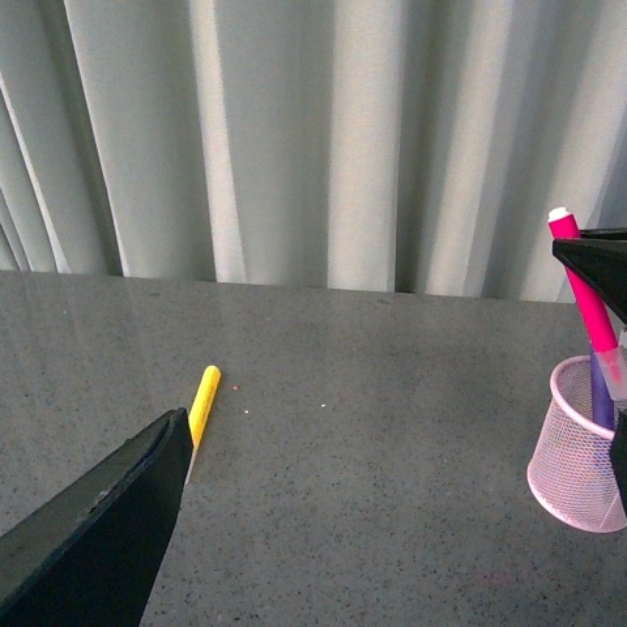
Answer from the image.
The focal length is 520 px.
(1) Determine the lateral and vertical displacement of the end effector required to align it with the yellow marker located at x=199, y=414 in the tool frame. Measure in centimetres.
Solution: left: 13.5cm, down: 22.1cm
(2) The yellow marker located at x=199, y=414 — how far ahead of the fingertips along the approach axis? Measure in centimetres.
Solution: 26.7cm
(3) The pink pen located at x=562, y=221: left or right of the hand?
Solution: right
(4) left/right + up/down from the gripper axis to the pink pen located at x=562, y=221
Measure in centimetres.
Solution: right: 11.0cm, down: 2.7cm
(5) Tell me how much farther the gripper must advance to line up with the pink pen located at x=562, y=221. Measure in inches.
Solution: 7.9in
